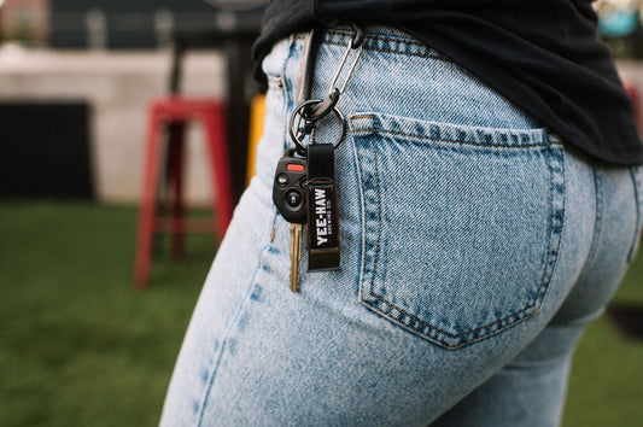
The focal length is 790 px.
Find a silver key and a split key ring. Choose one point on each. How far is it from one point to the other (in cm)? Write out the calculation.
Silver key: pixel (296, 255), depth: about 44.0 cm
Split key ring: pixel (310, 124), depth: about 44.4 cm
Difference across the image: about 7.4 cm
Depth difference = 44.4 - 44.0 = 0.4 cm
Straight-line distance = sqrt(difference across the image^2 + depth difference^2) = sqrt(7.4^2 + 0.4^2) = 7.4 cm
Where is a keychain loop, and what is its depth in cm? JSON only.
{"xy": [333, 89], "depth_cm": 43.6}
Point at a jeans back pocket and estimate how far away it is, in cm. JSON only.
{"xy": [456, 224], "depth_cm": 43.9}
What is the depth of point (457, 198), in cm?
43.9
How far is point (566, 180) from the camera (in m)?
0.467
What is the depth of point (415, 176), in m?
0.432
